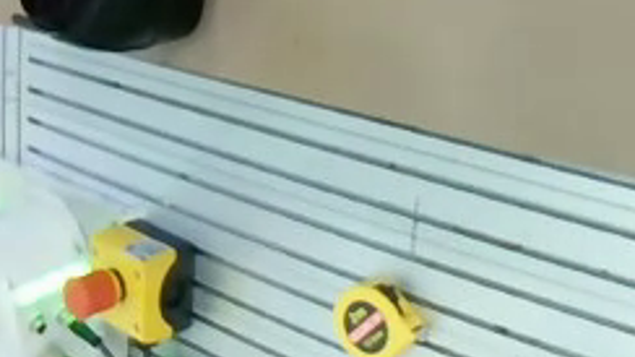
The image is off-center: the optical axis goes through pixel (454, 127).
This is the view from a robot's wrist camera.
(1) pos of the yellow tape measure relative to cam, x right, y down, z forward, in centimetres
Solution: [-5.0, 13.8, 64.9]
